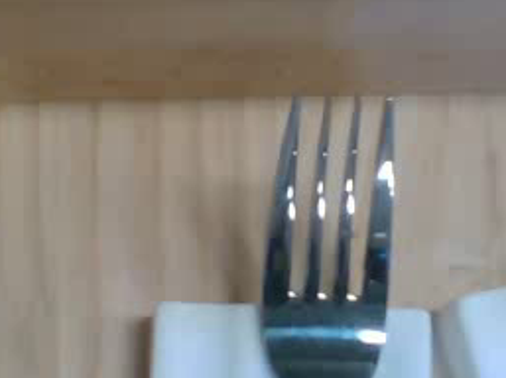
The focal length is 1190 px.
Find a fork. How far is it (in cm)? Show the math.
Position in the image: (323, 339)
Edges: (269, 359), (375, 365)
Span in the image = √((375 - 269)² + (365 - 359)²) = 106 px
Real span ≈ 2.7 cm
Depth = focal length × real span / span in the image = 1190 × 2.7 / 106 = 30.3 cm
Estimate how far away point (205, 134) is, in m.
0.336
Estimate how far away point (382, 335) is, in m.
0.302
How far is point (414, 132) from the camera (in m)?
0.342
